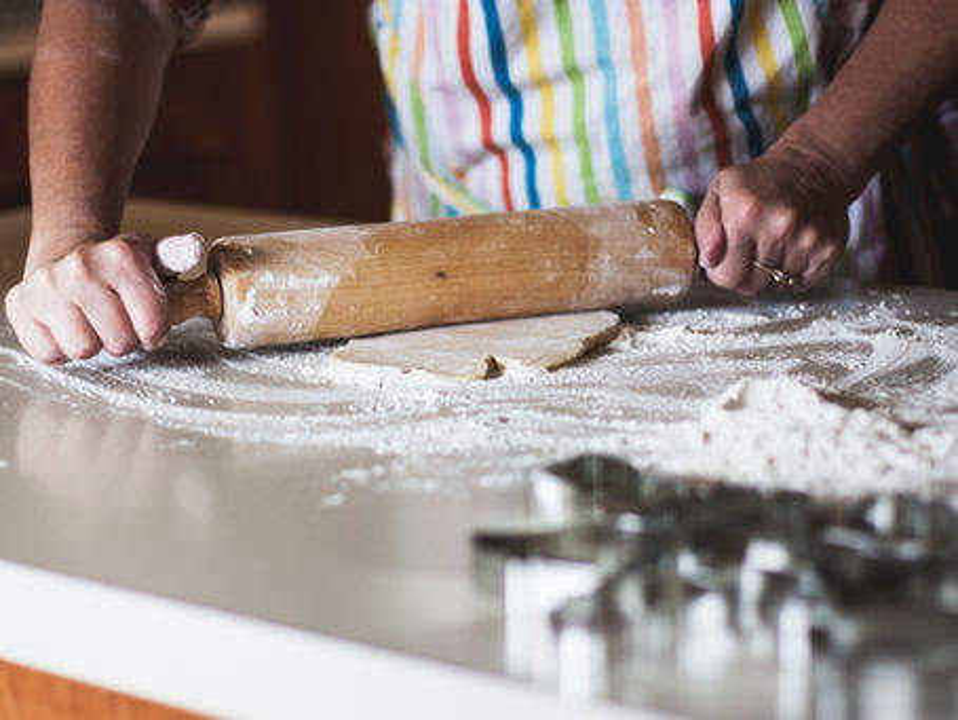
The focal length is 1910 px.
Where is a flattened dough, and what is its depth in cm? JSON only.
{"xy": [486, 345], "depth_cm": 104.7}
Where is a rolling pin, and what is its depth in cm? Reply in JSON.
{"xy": [437, 273], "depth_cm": 106.6}
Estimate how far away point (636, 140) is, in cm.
123.3
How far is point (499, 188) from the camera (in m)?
1.30
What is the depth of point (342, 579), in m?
0.79
